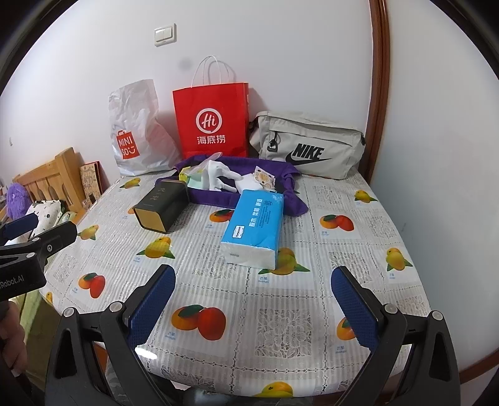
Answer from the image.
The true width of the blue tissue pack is 91 mm.
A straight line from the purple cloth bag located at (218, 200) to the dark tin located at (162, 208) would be 138 mm long.
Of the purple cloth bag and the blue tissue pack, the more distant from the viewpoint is the purple cloth bag.
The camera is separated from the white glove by 471 mm.
